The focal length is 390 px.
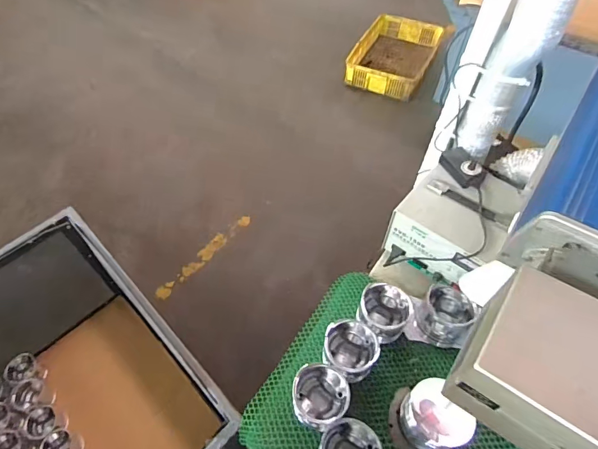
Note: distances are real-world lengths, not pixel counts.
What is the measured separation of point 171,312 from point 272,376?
0.918 meters

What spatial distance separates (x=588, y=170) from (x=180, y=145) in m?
1.919

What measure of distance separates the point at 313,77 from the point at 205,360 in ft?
5.549

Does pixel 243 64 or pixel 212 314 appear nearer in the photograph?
pixel 212 314

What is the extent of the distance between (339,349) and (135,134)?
71.75 inches

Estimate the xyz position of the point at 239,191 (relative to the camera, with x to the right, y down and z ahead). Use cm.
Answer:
(-31.6, -17.2, 199.7)

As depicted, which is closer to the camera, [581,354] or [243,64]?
[581,354]

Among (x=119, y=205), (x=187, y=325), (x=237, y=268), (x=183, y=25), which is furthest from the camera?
(x=183, y=25)

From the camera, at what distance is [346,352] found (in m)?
0.713

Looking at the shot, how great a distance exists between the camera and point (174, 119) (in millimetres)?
2095

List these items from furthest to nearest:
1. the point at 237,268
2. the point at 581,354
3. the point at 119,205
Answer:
the point at 119,205 → the point at 237,268 → the point at 581,354

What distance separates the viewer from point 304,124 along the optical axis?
7.210 feet

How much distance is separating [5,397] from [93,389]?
0.240 metres

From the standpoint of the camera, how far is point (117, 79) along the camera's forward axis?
6.908ft

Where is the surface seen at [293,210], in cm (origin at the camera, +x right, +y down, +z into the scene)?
(-3.2, -7.4, 199.3)

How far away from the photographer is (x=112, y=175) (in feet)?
6.484

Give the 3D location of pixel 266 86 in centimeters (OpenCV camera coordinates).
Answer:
(-19.4, -81.5, 224.9)

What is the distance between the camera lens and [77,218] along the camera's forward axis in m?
1.005

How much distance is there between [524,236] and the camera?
1.438ft

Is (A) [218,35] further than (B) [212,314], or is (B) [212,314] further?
(A) [218,35]

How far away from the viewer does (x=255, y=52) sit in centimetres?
232.0

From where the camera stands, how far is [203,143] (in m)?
2.079

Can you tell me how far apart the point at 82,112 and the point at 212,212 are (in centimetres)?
96.4
